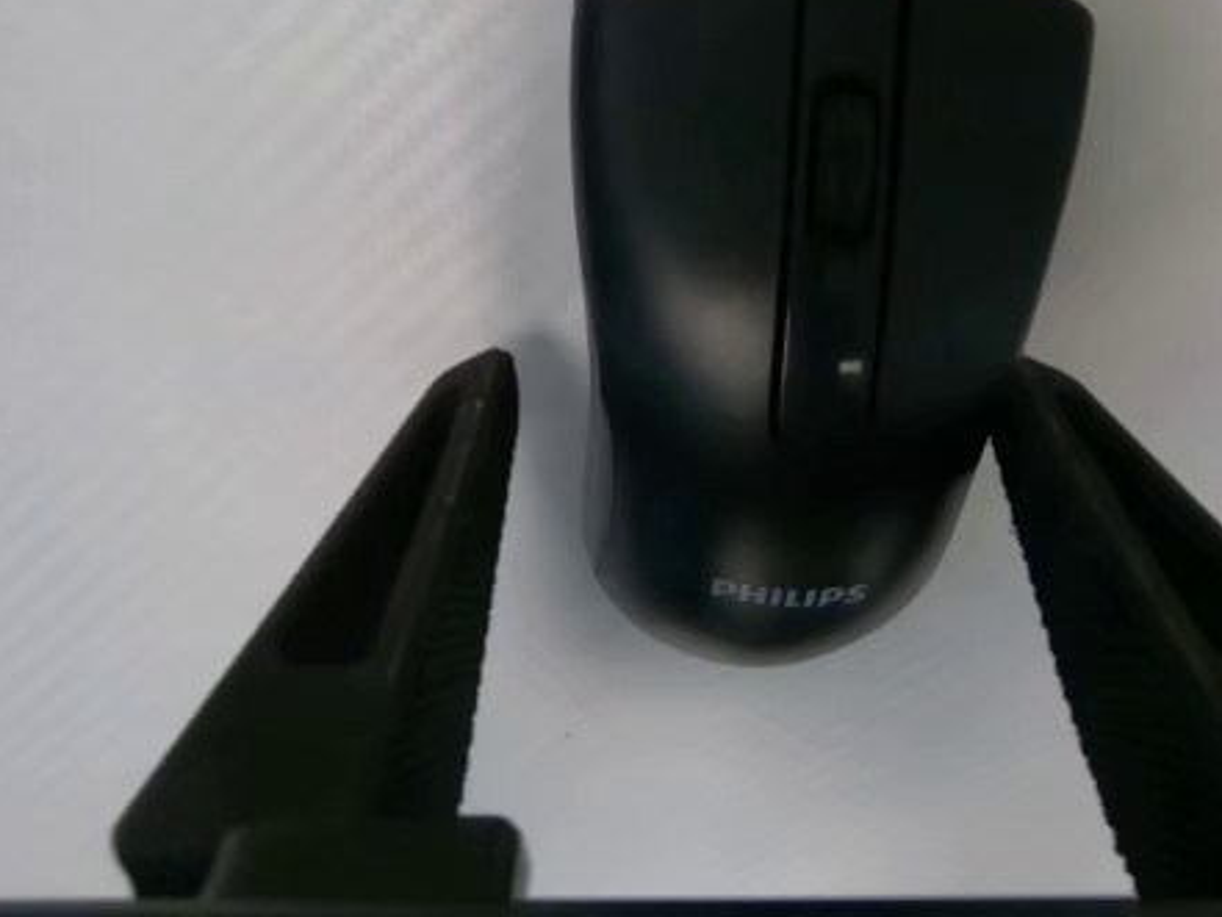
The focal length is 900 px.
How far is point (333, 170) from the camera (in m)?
0.124
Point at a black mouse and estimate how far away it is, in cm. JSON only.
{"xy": [829, 67], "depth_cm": 9.3}
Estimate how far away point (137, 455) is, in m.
0.144
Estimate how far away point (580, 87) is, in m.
0.100
